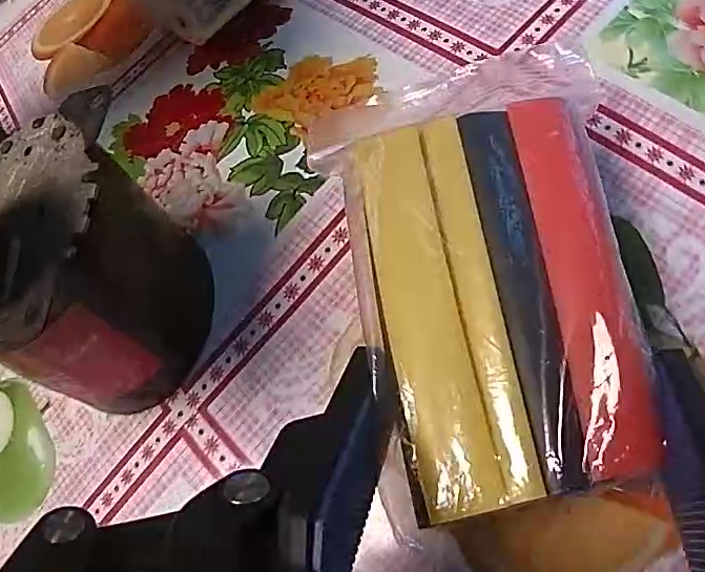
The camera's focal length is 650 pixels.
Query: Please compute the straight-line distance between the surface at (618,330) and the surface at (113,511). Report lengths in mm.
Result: 134 mm
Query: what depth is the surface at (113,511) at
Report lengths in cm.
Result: 15.8 cm
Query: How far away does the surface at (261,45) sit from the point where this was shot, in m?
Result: 0.207 m
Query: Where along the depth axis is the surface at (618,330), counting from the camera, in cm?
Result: 10.6 cm
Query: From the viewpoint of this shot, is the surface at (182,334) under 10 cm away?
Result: nope
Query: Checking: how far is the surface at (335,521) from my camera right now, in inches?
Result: 3.3 in
